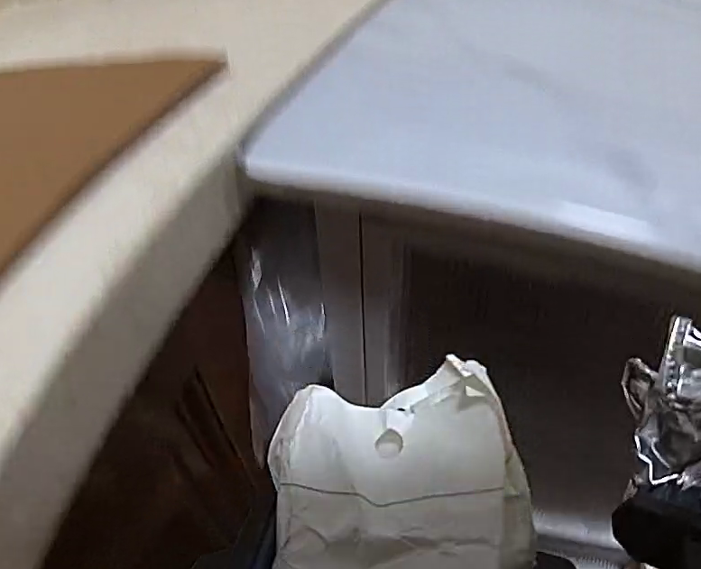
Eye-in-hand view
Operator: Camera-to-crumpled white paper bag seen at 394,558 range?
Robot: 8.6 cm.
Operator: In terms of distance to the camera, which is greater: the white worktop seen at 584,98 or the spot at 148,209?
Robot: The white worktop seen at 584,98.
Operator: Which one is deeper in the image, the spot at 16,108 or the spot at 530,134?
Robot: The spot at 16,108.
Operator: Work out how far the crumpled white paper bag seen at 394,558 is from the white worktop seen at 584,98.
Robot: 24.2 cm.
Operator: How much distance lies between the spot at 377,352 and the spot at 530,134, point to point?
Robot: 12.2 cm.
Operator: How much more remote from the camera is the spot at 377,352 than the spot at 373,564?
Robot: 17.8 cm.
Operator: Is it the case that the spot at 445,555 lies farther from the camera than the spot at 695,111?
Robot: No.
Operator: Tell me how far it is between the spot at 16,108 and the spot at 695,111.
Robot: 37.1 cm.
